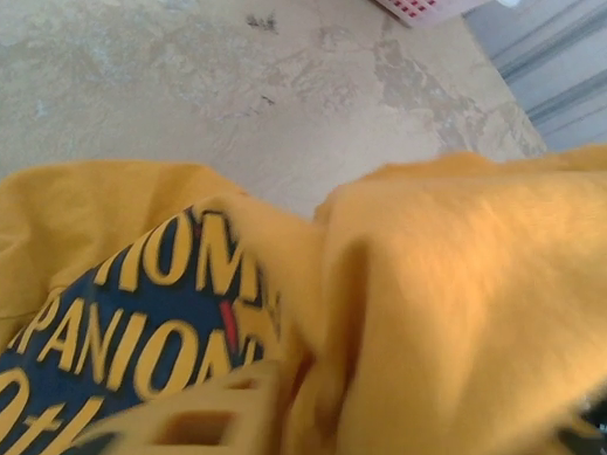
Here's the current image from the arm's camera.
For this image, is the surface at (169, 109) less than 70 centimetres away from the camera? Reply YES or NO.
YES.
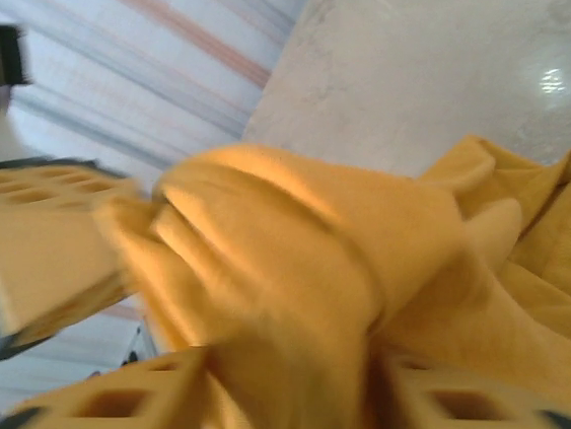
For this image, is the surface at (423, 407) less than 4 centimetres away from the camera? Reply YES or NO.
NO.
